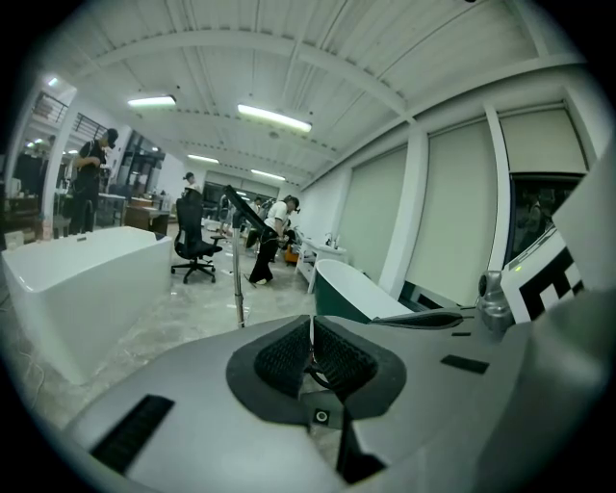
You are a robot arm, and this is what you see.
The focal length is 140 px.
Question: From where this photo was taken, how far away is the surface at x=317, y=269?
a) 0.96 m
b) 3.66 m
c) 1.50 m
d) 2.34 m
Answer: c

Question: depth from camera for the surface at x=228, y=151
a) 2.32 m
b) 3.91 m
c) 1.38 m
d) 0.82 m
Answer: b

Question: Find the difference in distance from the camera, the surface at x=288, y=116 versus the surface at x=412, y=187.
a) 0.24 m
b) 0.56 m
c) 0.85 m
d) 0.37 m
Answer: d

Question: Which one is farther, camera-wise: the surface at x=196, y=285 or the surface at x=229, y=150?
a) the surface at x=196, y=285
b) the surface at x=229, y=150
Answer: b

